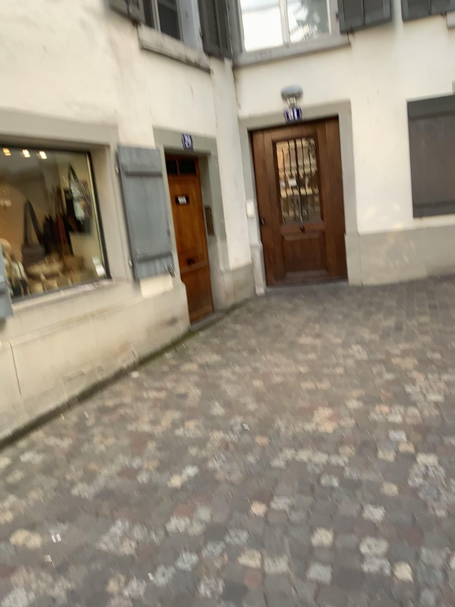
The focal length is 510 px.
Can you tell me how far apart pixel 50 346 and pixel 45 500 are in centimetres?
134

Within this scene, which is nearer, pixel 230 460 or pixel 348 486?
pixel 348 486

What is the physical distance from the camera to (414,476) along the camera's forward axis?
2453mm

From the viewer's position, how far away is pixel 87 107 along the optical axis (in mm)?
4148

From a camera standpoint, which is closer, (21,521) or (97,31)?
(21,521)

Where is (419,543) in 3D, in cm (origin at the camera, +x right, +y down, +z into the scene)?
(77, 97, 204)

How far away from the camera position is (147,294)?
481cm

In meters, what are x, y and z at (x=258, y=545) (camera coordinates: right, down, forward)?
(0.13, 1.03, 2.14)

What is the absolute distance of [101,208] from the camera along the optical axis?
4.57m

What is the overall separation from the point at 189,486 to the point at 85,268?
2.64 meters

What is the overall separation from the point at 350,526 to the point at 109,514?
3.77 feet

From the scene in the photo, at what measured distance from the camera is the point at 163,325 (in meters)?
4.98

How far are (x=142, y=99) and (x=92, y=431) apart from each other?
3.16 meters

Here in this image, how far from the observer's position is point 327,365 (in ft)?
13.0

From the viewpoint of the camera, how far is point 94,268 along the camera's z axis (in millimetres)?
4719

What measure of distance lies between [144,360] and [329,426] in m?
2.25

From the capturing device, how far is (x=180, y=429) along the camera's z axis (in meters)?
3.25

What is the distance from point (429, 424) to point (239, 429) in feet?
3.64

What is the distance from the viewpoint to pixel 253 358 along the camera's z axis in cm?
439

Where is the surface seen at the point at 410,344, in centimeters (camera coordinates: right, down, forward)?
(148, 34, 411)

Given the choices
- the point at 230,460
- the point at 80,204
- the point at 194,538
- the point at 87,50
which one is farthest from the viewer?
the point at 80,204

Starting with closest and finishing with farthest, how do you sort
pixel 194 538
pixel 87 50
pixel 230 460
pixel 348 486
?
pixel 194 538
pixel 348 486
pixel 230 460
pixel 87 50

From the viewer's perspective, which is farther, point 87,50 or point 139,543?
point 87,50
